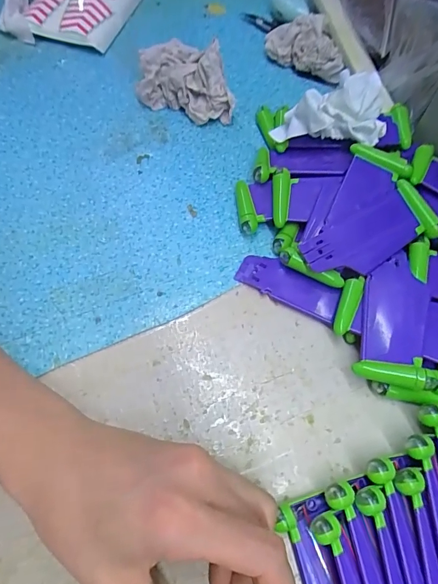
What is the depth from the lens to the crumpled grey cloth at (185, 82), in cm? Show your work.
Edges: (136, 92), (231, 92)
Physical size parallel to the image plane ≈ 7.7 cm
Size in the image = 231 − 136 = 95 px
Focal length ≈ 390 px
Depth = focal length × physical size / size in the image = 390 × 7.7 / 95 = 31.6 cm
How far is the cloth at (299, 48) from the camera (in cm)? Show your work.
Edges: (265, 53), (341, 53)
Physical size parallel to the image plane ≈ 6.6 cm
Size in the image = 341 − 265 = 76 px
Depth = focal length × physical size / size in the image = 390 × 6.6 / 76 = 33.9 cm
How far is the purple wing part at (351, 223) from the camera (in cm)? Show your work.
Edges: (380, 168), (316, 271)
Physical size parallel to the image plane ≈ 7.9 cm
Size in the image = √((380 − 316)² + (271 − 168)²) = 121 px
Depth = focal length × physical size / size in the image = 390 × 7.9 / 121 = 25.5 cm
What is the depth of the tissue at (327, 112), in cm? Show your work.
Edges: (270, 131), (383, 136)
Physical size parallel to the image plane ≈ 8.1 cm
Size in the image = √((383 − 270)² + (136 − 131)²) = 113 px
Depth = focal length × physical size / size in the image = 390 × 8.1 / 113 = 28.0 cm
